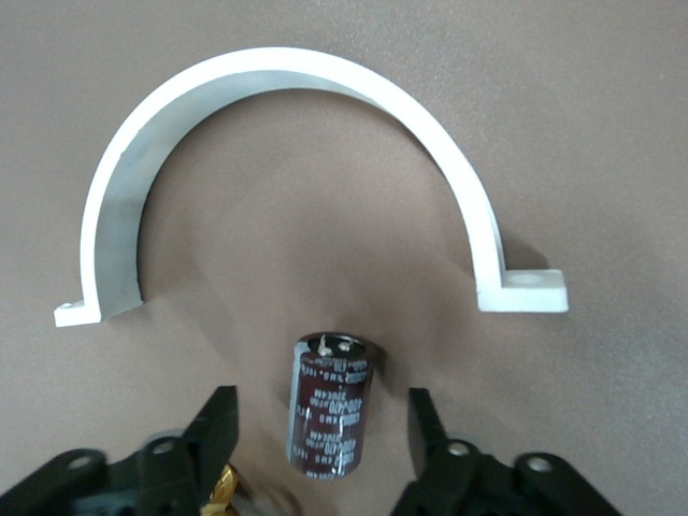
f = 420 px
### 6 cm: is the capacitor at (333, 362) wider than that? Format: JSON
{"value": false}

